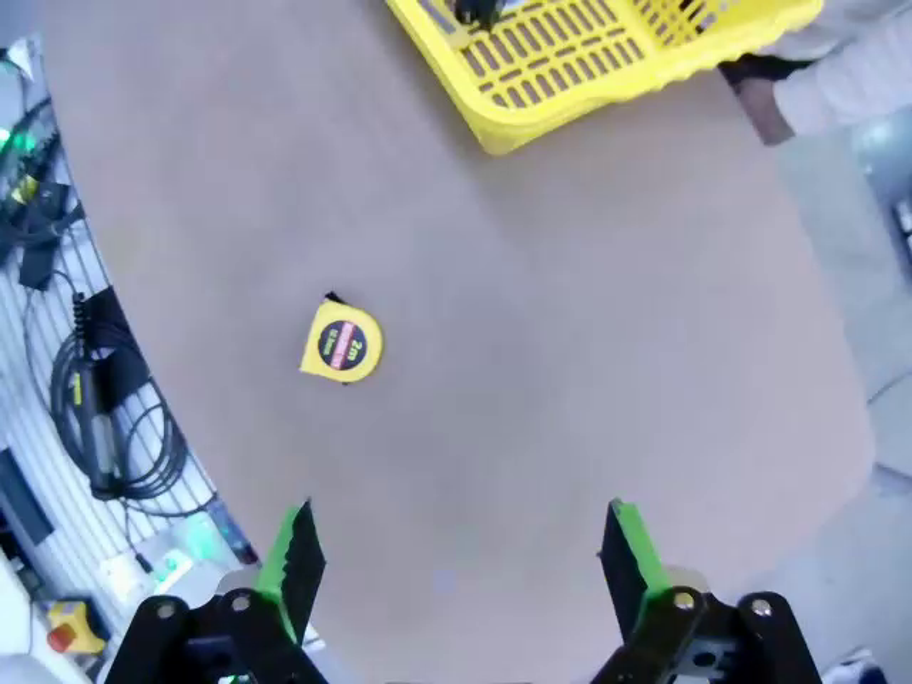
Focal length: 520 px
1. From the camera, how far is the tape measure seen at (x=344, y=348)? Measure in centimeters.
approx. 39cm
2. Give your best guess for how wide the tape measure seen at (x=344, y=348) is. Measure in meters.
approx. 0.06m
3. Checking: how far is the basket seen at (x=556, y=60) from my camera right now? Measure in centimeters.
approx. 38cm
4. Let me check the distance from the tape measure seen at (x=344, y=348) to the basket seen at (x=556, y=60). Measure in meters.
approx. 0.30m
